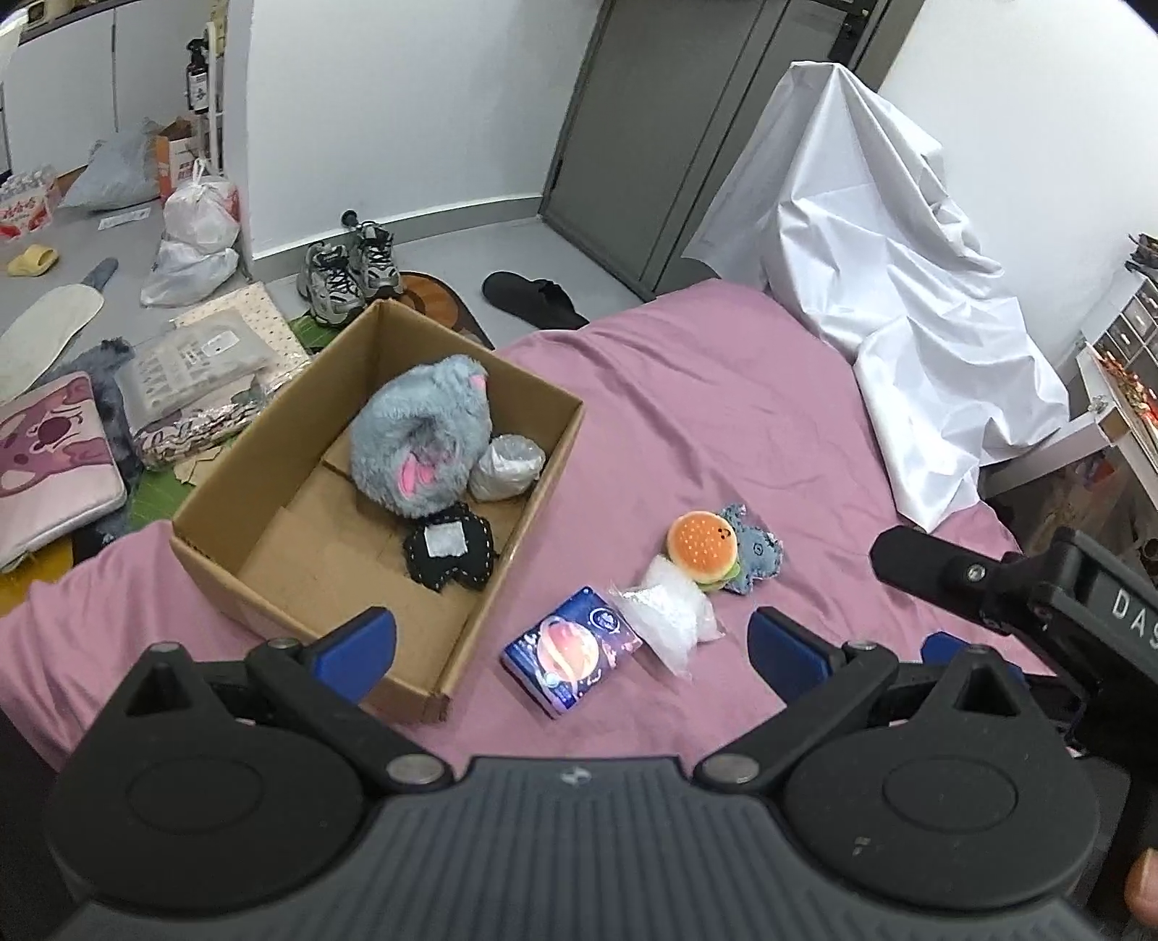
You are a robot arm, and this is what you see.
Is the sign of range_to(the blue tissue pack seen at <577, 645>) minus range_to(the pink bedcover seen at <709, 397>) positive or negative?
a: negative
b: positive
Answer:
a
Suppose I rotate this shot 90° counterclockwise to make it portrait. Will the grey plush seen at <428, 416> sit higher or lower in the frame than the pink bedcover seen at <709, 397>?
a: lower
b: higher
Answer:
a
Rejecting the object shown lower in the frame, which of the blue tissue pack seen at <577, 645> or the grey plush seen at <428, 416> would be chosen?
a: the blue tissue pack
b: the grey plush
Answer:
b
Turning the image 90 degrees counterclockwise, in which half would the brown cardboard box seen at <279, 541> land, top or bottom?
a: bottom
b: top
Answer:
a
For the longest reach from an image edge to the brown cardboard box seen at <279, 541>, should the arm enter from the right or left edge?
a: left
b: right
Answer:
b
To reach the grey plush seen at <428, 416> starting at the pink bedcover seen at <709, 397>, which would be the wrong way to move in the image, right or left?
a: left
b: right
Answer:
b
